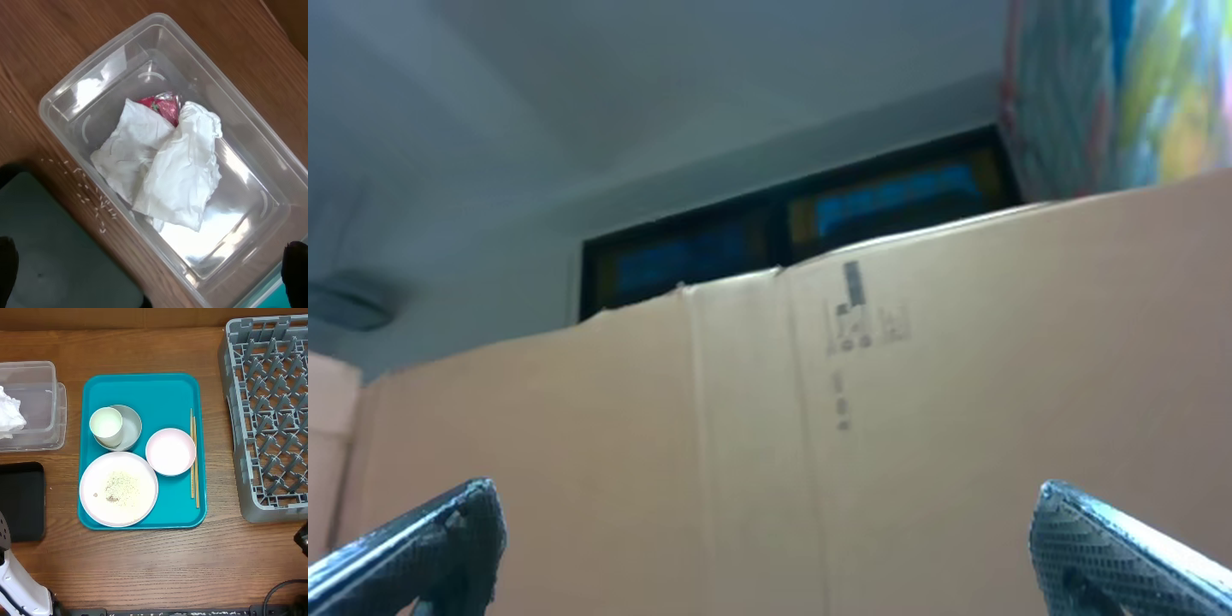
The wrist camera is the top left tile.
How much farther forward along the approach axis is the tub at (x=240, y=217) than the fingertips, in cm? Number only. 25.1
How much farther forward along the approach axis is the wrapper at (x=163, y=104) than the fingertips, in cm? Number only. 31.3
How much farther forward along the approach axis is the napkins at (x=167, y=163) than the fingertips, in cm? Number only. 23.2
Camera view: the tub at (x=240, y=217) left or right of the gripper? right
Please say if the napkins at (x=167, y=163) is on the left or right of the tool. right
